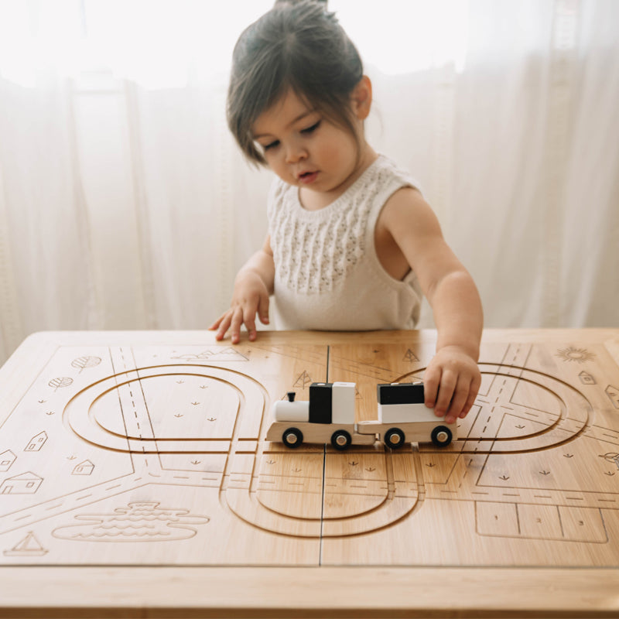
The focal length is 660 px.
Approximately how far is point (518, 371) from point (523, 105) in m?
0.96

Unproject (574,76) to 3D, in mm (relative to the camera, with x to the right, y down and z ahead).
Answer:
(622, -546, 1548)

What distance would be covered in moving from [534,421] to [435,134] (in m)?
1.04

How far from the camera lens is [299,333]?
95 centimetres

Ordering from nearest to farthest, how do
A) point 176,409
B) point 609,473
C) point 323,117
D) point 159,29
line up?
1. point 609,473
2. point 176,409
3. point 323,117
4. point 159,29

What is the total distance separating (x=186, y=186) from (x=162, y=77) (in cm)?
26

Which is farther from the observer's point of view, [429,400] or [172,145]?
[172,145]

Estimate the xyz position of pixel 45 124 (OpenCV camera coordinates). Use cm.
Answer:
(-63, -44, 158)

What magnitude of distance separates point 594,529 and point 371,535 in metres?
0.18

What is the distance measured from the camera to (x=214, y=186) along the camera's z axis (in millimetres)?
1632

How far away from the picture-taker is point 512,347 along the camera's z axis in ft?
2.93

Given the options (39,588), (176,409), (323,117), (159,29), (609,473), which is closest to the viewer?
(39,588)

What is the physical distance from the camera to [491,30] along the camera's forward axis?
151 centimetres

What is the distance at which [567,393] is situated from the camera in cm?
76

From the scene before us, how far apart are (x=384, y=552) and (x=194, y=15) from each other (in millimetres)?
1346

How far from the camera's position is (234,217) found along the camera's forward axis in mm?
1655

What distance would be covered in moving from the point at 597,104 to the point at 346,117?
0.91 metres

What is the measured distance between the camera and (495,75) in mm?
1550

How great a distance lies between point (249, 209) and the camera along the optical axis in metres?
1.64

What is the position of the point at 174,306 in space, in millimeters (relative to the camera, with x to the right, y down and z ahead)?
(-354, -9, 1730)

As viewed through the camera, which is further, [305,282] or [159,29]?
[159,29]

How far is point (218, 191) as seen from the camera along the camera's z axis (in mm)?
1632

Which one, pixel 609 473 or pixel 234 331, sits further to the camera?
pixel 234 331
